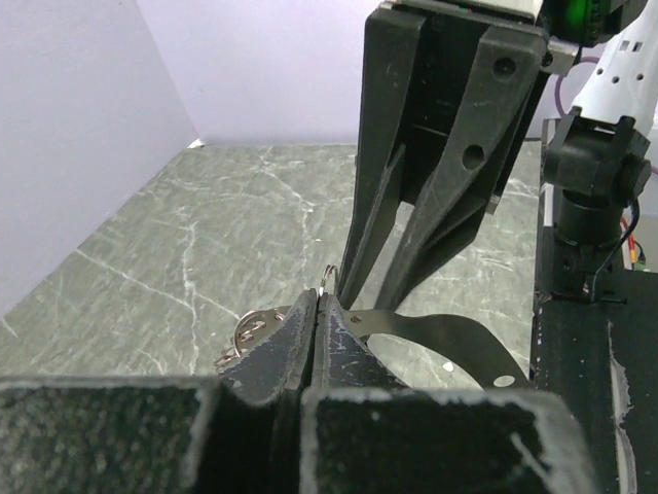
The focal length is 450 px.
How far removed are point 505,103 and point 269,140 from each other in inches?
31.95

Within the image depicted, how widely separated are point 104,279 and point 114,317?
0.098 metres

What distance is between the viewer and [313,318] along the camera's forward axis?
11.7cm

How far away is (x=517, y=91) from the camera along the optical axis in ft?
0.506

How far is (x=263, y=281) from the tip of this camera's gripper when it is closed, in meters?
0.439

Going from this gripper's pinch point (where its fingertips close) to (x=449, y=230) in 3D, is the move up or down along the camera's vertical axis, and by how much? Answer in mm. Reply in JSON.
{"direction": "up", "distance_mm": 26}

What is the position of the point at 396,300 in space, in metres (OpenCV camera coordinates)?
(0.028, 0.022, 0.181)

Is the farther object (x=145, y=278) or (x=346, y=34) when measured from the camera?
(x=346, y=34)

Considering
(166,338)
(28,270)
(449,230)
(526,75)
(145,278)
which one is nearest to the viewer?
(526,75)

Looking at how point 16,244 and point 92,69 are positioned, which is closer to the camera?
point 16,244

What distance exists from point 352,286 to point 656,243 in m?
0.452

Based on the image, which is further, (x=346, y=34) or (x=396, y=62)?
(x=346, y=34)

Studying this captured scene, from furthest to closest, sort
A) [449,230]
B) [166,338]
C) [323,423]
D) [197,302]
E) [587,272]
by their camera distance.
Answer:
[197,302] → [166,338] → [587,272] → [449,230] → [323,423]

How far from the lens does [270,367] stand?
8.5 cm

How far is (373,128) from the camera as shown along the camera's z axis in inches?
6.97

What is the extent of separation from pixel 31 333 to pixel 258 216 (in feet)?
1.149

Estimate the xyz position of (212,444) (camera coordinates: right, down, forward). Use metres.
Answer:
(-0.009, 0.016, 0.036)

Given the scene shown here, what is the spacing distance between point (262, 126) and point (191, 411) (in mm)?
923

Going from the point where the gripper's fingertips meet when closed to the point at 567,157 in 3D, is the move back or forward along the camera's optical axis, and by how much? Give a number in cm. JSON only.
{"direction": "forward", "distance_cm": 26.4}

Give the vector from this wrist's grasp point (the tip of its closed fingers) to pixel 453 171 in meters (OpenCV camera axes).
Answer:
(0.051, -0.048, 0.021)

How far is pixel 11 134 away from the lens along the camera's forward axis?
0.646 m

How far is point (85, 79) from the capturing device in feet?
2.434

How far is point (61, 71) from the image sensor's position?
70.3 cm

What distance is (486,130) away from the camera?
0.535ft

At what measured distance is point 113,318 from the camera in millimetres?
592

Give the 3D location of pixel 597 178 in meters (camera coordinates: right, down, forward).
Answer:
(0.246, -0.063, 0.398)

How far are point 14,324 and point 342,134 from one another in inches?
24.25
